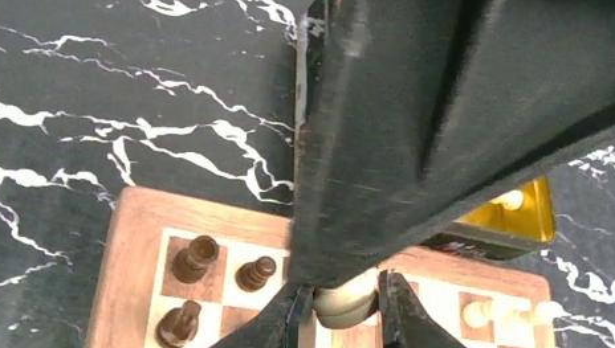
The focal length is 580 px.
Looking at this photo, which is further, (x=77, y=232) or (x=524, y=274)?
(x=524, y=274)

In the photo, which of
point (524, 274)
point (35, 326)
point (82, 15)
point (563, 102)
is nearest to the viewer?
point (563, 102)

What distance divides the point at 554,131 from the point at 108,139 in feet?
0.875

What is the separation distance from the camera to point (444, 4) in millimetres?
97

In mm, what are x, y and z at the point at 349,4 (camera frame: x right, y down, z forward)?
(7, -26, 91)

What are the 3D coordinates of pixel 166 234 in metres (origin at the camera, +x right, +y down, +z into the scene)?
(-0.068, 0.030, 0.289)

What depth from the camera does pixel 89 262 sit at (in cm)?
29.4

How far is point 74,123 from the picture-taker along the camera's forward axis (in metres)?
0.320

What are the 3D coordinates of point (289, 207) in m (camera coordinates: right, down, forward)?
(-0.010, 0.020, 0.352)

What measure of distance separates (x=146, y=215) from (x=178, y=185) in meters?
0.043

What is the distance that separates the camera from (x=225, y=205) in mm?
309

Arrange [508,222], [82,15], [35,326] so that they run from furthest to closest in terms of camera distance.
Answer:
1. [508,222]
2. [82,15]
3. [35,326]

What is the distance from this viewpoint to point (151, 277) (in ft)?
0.910

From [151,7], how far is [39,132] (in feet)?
0.356

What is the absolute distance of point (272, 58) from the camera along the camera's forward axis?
394mm

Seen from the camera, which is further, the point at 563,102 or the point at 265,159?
the point at 265,159

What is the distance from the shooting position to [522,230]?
38.9 cm

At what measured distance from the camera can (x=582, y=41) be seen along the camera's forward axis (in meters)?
0.098

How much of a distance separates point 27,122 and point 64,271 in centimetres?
8.0

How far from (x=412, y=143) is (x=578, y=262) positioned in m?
0.401

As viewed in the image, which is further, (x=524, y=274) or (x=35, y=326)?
(x=524, y=274)

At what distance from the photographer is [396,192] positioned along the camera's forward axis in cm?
11.2

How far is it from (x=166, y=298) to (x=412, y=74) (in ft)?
0.680
